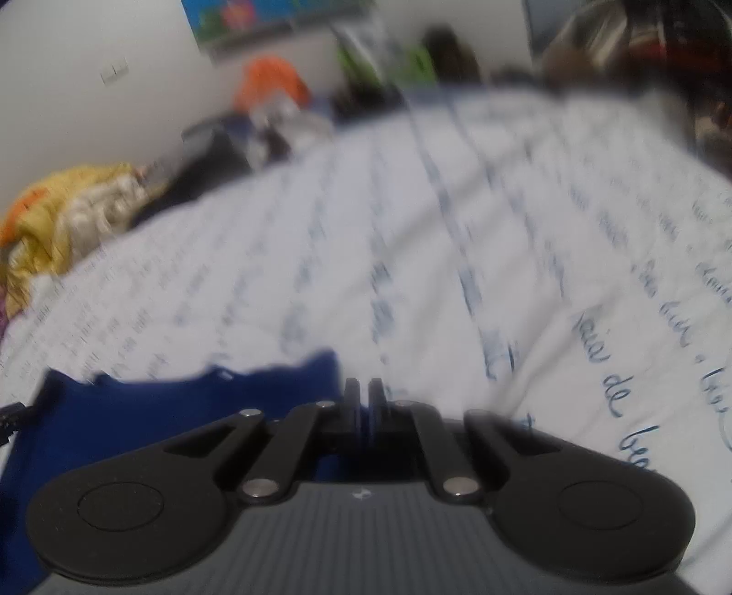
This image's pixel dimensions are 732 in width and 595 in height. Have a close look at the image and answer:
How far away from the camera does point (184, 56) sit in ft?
4.759

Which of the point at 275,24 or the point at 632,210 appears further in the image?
the point at 275,24

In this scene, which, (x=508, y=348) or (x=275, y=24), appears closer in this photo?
(x=508, y=348)

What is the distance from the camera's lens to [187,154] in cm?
82.2

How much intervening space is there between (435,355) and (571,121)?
1.463 feet

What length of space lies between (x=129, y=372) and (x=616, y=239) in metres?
0.447

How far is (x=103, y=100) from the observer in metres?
1.358

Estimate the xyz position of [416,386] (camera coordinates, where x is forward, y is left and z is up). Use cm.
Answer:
(18.6, -2.9, -4.4)

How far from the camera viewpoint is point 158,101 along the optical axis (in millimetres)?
1550

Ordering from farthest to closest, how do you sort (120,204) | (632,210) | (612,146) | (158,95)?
(158,95) > (120,204) > (612,146) > (632,210)

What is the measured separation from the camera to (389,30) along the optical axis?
1747 mm

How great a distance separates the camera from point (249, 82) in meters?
1.166

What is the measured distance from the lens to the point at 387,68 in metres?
1.804

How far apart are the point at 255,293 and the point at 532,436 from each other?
27.0 cm

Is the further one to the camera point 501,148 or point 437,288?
point 501,148

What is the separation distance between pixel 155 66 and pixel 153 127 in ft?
1.335

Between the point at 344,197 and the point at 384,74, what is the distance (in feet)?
6.430

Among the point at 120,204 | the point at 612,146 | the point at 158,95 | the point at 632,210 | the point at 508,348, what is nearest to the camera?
the point at 508,348

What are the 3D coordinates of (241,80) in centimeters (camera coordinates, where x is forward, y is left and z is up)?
(169.3, 75.8, 140.5)

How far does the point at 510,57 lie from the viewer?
1596 mm

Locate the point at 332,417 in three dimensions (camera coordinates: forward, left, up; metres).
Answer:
(0.096, 0.009, -0.032)

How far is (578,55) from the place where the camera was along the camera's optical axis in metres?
0.803

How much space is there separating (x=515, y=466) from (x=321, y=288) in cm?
22.9
